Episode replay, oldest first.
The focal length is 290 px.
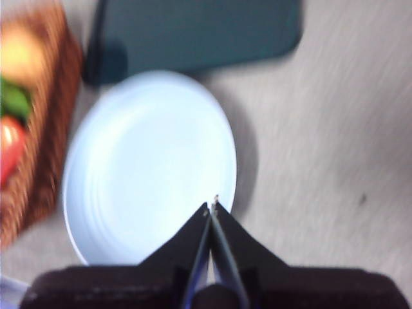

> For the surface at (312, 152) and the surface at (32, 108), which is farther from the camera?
It's the surface at (32, 108).
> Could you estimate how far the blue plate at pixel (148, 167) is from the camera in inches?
11.7 in.
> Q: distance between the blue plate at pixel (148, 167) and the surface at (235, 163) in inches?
They're about 4.0 in apart.
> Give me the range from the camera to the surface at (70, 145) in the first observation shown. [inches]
Roughly 14.4 in.
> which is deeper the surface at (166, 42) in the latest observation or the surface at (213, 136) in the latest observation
The surface at (166, 42) in the latest observation is further.
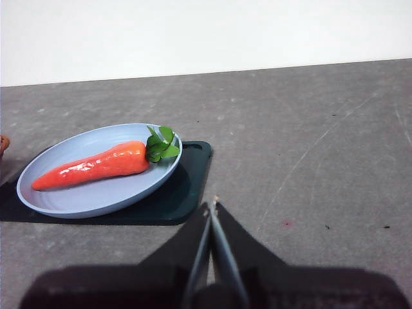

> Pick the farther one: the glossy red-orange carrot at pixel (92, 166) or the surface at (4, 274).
The glossy red-orange carrot at pixel (92, 166) is farther.
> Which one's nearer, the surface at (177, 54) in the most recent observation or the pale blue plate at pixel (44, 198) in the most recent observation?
The pale blue plate at pixel (44, 198) in the most recent observation, by the look of it.
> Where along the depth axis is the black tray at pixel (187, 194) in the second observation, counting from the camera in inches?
13.1 in or so.
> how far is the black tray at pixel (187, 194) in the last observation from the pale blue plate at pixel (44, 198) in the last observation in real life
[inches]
About 6.6 in.
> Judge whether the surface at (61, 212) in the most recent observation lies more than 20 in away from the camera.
no
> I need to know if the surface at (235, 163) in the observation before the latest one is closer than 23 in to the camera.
yes
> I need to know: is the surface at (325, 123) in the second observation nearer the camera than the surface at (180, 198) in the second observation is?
no
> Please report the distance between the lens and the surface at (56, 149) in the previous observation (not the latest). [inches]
I'd say 13.8 in.
